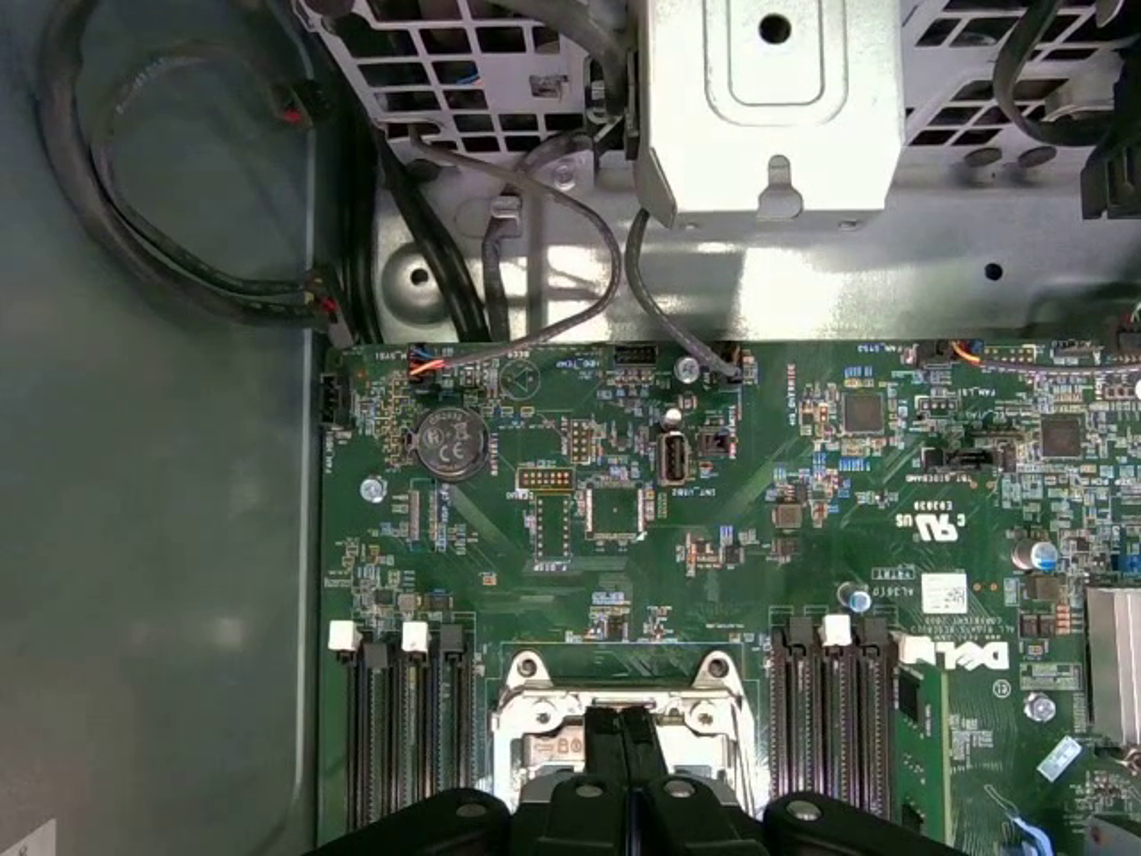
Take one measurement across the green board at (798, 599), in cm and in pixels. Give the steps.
True size ≈ 22.5 cm
Edge pixels: (321, 599), (1083, 599)
Size in the image = 1083 - 321 = 762 px
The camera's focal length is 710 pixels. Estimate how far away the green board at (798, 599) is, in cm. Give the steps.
Depth = focal length × true size / size in the image = 710 × 22.5 / 762 = 21.0 cm
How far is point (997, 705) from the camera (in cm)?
20.3
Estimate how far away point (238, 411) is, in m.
0.17
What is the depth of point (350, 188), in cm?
22.9
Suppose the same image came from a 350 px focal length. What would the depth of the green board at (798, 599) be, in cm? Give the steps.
Depth = focal length × true size / size in the image = 350 × 22.5 / 762 = 10.3 cm
